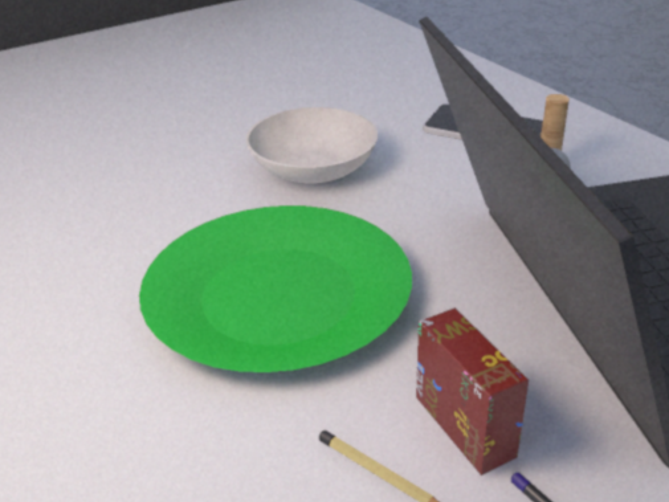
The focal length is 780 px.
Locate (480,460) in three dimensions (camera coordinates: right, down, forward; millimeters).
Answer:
(92, 133, 489)

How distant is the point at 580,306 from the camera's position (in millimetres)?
524

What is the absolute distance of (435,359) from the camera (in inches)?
19.89

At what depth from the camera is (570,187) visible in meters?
0.407

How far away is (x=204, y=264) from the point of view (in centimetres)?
68.2

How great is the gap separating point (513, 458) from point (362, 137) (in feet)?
1.416

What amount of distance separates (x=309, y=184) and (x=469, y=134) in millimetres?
213

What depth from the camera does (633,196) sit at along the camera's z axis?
0.739 metres

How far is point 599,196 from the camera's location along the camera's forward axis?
74.2 centimetres

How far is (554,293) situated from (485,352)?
0.145 metres

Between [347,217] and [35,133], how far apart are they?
16.94 inches

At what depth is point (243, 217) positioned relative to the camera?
2.367 ft

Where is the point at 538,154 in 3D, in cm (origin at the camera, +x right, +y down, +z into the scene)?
(11.6, -5.5, 43.9)

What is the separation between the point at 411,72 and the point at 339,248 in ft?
1.398

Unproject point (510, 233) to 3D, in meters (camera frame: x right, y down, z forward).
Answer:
(0.155, -0.015, 0.677)

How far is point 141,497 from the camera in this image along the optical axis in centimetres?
49.5

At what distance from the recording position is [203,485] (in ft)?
1.642

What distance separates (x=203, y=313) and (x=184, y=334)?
39 mm
